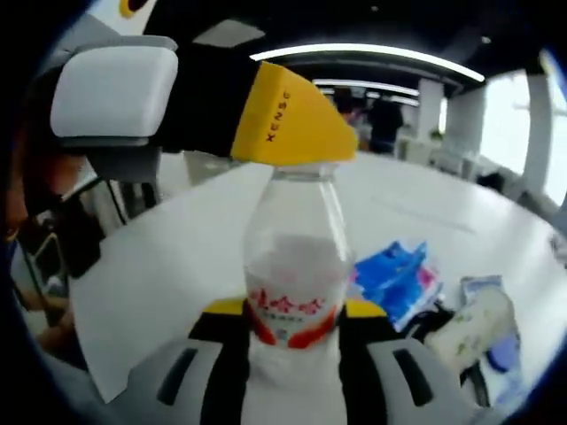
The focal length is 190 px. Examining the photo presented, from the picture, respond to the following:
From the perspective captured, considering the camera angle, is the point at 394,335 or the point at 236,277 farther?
the point at 236,277

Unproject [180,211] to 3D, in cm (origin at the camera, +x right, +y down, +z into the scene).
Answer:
(-24.5, -1.0, 36.4)

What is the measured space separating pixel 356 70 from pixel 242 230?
18.478 ft

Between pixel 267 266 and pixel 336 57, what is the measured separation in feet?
17.644

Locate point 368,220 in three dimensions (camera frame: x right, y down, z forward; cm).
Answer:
(14.6, 0.9, 33.5)

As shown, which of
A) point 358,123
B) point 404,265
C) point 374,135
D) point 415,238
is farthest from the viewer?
point 358,123

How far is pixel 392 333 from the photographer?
0.063 metres

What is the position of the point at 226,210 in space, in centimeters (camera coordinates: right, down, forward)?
(-13.3, -1.1, 36.8)

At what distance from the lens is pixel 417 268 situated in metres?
0.196

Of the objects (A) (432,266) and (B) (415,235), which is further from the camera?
(B) (415,235)

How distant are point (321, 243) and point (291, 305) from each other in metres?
0.030

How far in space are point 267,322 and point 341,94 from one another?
11.207 ft

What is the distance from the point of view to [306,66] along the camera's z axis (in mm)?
3928

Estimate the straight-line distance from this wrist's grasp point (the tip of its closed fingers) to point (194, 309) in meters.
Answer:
0.138

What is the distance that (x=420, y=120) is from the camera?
3783 mm

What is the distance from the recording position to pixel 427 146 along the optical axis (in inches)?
86.58

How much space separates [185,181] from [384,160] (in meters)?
1.747

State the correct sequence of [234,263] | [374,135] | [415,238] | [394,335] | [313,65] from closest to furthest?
[394,335] → [234,263] → [415,238] → [374,135] → [313,65]

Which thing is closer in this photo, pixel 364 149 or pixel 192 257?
pixel 192 257

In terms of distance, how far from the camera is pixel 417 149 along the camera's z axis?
2.301 meters

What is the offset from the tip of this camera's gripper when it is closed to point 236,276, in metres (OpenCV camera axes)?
(-0.081, 0.021, 0.093)

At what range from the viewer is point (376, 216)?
0.349m

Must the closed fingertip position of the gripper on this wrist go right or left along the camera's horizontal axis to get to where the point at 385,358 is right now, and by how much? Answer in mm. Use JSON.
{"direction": "right", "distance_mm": 23}

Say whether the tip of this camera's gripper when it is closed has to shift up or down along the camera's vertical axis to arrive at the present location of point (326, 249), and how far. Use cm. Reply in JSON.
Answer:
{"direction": "up", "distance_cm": 4.3}

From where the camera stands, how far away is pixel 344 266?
0.074 meters

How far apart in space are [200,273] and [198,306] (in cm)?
5.4

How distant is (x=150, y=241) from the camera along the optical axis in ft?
0.884
